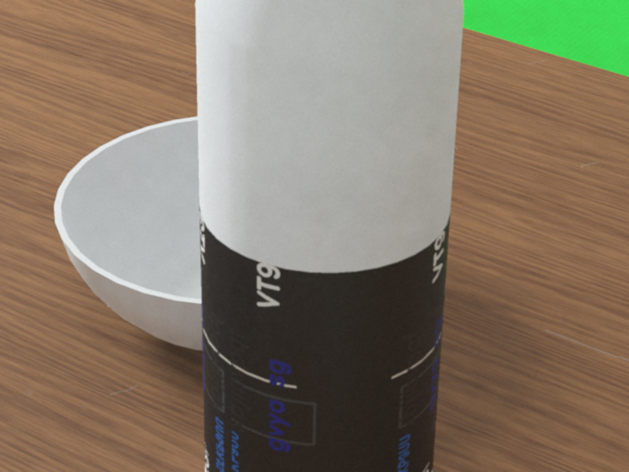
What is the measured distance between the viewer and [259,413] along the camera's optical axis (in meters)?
0.630

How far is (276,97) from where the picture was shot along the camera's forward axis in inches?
22.01

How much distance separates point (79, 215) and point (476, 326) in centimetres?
19.2

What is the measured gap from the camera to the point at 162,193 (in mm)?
877

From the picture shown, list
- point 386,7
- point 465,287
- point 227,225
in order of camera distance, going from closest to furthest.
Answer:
point 386,7 → point 227,225 → point 465,287

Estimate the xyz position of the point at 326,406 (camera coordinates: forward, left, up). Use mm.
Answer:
(620, -4, -59)

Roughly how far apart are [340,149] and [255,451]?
0.132 m

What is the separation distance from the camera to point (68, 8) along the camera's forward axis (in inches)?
43.87

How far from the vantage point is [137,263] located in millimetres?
854

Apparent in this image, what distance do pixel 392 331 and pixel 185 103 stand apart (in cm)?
42.7

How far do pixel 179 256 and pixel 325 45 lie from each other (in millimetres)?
335

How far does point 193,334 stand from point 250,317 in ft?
0.523

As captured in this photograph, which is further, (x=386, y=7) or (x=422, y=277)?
(x=422, y=277)

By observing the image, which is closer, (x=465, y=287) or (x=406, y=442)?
(x=406, y=442)

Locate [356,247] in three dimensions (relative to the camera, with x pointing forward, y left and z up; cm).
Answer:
(58.6, -1.4, -0.4)

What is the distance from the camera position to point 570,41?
263.6 cm

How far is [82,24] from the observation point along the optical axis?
1.095m

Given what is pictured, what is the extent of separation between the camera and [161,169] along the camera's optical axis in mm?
877

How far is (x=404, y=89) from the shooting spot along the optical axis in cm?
56.1

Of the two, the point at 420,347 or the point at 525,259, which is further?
the point at 525,259

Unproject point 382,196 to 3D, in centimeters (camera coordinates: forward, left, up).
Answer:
(57.9, -2.2, 1.3)

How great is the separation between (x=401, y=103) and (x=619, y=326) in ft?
1.008

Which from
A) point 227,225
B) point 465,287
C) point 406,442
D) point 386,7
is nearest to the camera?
point 386,7
